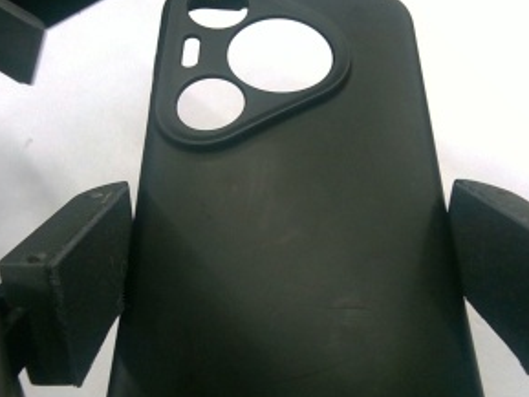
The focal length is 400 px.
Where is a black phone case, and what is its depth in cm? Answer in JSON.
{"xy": [295, 330], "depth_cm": 7.8}
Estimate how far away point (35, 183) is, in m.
0.263
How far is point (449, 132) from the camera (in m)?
0.223
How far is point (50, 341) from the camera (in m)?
0.065
